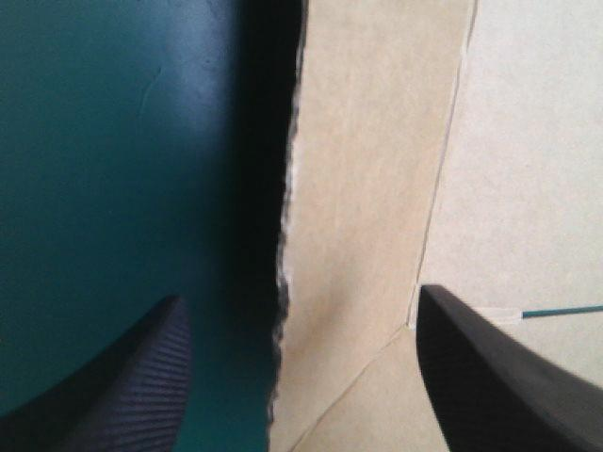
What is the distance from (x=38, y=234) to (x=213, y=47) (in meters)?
0.08

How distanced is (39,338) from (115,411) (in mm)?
102

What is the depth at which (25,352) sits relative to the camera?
0.523 feet

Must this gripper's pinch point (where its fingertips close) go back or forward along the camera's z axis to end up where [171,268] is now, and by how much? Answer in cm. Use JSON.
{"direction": "forward", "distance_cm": 4.4}

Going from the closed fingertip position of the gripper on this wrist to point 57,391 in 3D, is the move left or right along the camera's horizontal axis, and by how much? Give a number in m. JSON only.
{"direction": "left", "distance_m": 0.041}

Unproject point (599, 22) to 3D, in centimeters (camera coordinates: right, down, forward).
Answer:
(11.7, -7.0, 18.2)

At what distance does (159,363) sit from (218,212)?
0.239 feet

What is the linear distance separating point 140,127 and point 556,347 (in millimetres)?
219

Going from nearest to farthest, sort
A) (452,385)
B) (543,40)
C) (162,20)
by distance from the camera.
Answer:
(452,385), (162,20), (543,40)

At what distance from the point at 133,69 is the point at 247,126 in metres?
0.04

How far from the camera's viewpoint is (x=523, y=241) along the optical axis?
0.20m

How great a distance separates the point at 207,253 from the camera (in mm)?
167

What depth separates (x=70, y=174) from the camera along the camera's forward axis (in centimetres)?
14.6

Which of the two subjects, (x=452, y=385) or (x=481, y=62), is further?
(x=481, y=62)

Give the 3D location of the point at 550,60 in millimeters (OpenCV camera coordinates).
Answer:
(97, -55, 181)

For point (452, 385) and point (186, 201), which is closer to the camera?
point (452, 385)

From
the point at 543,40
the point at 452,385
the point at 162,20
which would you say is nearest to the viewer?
the point at 452,385

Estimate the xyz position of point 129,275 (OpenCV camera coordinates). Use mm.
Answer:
(-58, 25, 161)

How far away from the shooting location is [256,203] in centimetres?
16.6

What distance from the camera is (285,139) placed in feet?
0.53

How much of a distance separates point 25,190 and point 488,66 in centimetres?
16.4

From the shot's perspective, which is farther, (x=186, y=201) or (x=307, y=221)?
(x=186, y=201)

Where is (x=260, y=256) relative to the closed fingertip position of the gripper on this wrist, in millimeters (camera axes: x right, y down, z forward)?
(-15, -12, 52)

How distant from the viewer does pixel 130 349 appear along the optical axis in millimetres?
90

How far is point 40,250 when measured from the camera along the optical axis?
5.93 inches

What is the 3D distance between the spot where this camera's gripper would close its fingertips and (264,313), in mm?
63

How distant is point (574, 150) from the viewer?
19.7cm
